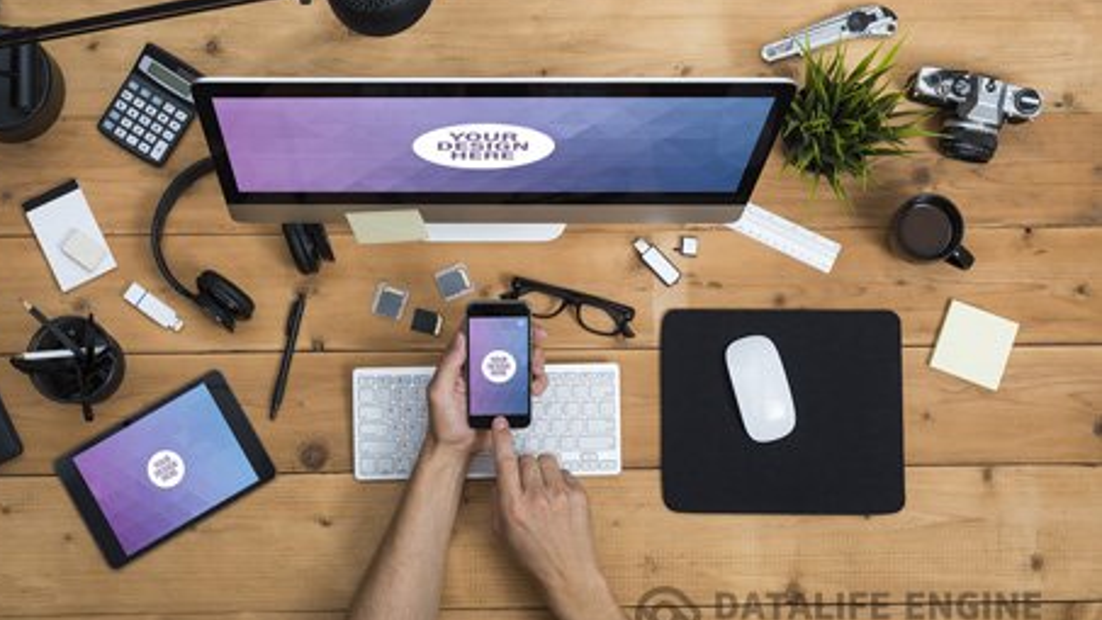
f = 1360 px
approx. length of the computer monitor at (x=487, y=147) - 0.52 m.
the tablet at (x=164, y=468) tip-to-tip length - 0.20 m.
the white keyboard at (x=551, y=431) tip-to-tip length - 0.28 m.
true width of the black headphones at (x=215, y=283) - 0.18 m.
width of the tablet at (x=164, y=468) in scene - 0.13 m.
